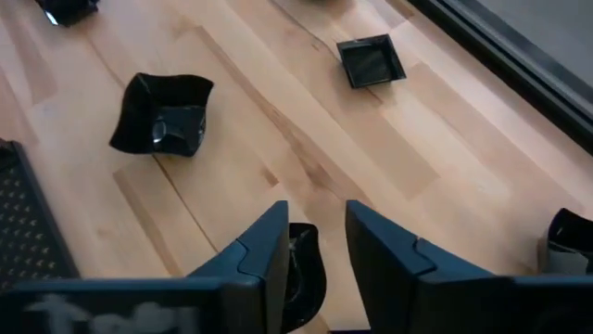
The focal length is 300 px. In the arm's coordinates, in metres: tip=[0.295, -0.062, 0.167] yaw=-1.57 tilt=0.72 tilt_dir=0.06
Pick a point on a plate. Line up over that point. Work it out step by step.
Plate: at (304, 277)
Spot straight below the gripper: (319, 253)
Offset right in the picture ≈ -0.013 m
Offset up in the picture ≈ -0.020 m
Picture right, in the arm's axes = (cos(yaw), sin(yaw)) = (cos(-1.57), sin(-1.57)) = (0.001, -1.000)
Picture up, in the arm's axes = (-sin(yaw), cos(yaw)) = (1.000, 0.001)
Move = offset right × picture right + offset up × picture up = -0.013 × (0.001, -1.000) + (-0.020) × (1.000, 0.001) = (-0.020, 0.013) m
Goal = tip + move = (0.295, -0.062) + (-0.020, 0.013) = (0.275, -0.049) m
Distance to move = √((-0.020)² + 0.013²) = 0.024 m
Already lined up (within 0.02 m)? 0.024 ≥ 0.02, so no
